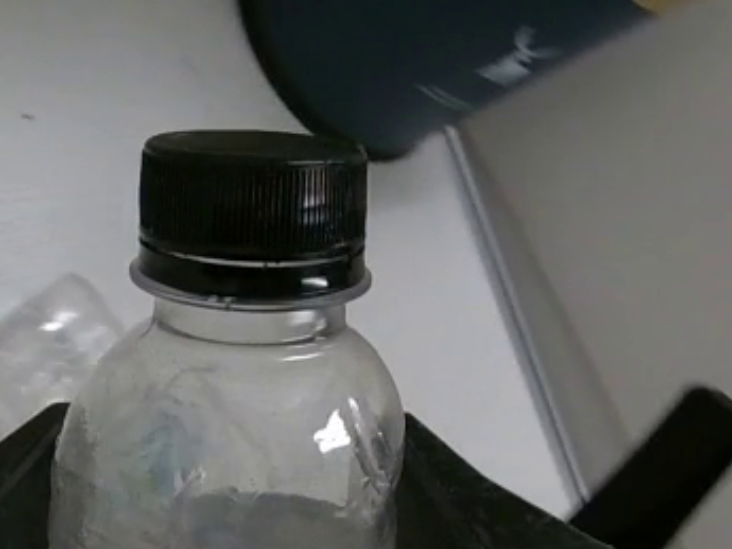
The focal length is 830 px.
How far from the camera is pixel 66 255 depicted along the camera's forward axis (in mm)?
470

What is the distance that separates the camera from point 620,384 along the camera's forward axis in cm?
82.4

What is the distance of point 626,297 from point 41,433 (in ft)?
2.44

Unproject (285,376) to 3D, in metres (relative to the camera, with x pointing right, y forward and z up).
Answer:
(-0.011, 0.110, -0.014)

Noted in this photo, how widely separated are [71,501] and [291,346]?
0.124ft

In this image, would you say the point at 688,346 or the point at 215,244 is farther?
the point at 688,346

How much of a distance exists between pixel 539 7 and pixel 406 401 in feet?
0.98

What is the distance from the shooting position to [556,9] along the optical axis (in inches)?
21.52

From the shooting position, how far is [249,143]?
0.390 ft

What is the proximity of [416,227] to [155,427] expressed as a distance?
0.63 meters

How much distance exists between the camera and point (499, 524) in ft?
0.30

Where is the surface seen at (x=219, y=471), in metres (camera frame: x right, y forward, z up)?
(-0.018, 0.102, -0.025)

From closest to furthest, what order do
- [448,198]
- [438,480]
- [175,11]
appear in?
[438,480]
[175,11]
[448,198]

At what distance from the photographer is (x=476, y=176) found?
32.85 inches

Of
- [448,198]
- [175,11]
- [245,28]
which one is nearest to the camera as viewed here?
[175,11]

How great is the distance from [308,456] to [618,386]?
0.77m

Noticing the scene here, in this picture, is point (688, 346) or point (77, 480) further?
point (688, 346)

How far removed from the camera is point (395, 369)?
2.150 feet

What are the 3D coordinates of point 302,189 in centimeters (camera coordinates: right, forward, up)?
(-0.8, 10.7, 1.1)

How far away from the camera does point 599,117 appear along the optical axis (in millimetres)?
789

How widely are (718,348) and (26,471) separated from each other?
0.75 meters

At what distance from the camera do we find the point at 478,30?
0.57 meters
